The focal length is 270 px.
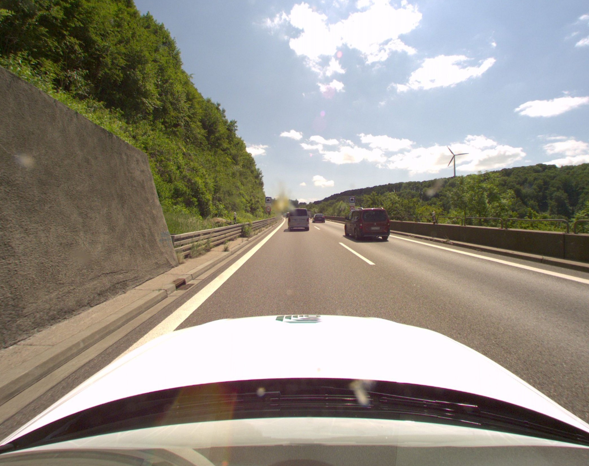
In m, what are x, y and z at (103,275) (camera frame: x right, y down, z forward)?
(-3.21, 0.69, 4.70)

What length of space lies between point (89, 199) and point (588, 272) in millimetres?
10888

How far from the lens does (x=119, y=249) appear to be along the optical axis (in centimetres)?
524

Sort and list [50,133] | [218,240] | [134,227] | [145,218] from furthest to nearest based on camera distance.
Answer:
[218,240] → [145,218] → [134,227] → [50,133]

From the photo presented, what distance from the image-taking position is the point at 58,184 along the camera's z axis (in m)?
4.18

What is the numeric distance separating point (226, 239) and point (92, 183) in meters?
7.96

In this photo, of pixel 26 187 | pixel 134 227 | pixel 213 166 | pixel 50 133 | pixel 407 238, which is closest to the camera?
pixel 26 187

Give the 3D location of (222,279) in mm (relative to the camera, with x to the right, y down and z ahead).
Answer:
(-1681, 1034, 6488)

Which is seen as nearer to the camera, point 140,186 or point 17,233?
point 17,233

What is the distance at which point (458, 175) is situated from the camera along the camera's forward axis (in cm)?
2455

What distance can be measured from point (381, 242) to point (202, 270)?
31.4 ft

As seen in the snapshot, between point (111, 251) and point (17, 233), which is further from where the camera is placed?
point (111, 251)

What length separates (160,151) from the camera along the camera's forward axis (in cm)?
1614

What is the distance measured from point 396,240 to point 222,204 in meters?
13.4

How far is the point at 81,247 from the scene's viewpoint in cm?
437

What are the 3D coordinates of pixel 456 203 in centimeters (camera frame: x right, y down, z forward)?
(1451, -265, 2450)

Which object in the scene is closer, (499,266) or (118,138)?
(118,138)

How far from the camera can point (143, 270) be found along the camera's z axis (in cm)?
585

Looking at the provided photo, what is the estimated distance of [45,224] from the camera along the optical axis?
3835mm

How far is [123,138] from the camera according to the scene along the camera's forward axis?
632 centimetres

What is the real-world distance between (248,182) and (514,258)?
53.6 metres

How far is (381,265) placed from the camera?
7897mm

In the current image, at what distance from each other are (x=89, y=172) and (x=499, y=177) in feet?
76.5
